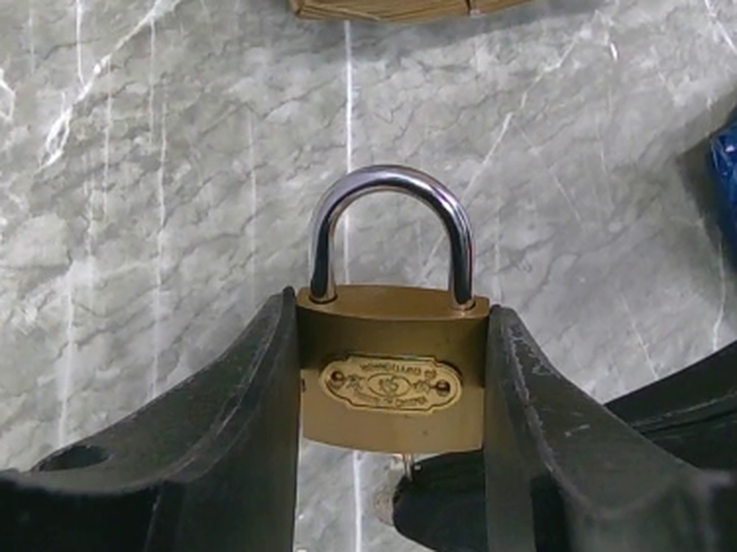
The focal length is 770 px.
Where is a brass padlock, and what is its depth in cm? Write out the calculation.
Pixel: (392, 358)
Endpoints: (299, 310), (488, 310)
Span in the image = 488 - 299 = 189 px
Real span ≈ 3.4 cm
Depth = focal length * real span / span in the image = 770 * 3.4 / 189 = 13.9 cm
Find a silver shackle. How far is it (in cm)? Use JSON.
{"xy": [388, 177], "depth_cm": 13.4}
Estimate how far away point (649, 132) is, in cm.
41.5
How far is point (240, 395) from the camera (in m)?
0.097
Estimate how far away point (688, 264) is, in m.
0.418
